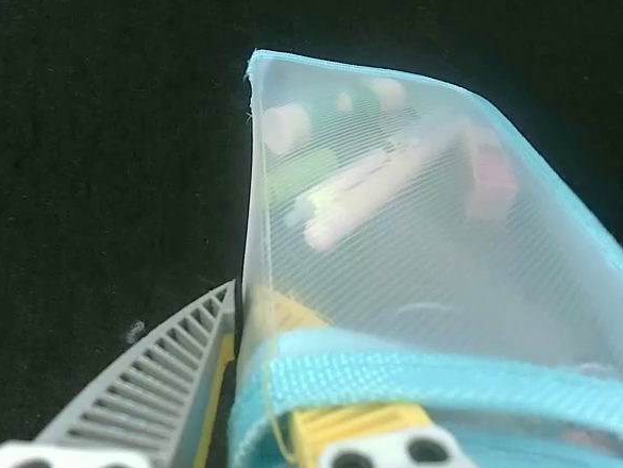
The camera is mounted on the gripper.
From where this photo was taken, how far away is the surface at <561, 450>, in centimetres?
9.2 cm or so.

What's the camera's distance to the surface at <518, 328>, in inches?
Estimated at 7.1 in.

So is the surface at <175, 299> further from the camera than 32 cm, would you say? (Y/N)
N

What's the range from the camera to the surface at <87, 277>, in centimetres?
About 24.3 cm.

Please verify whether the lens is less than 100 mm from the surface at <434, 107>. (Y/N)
N

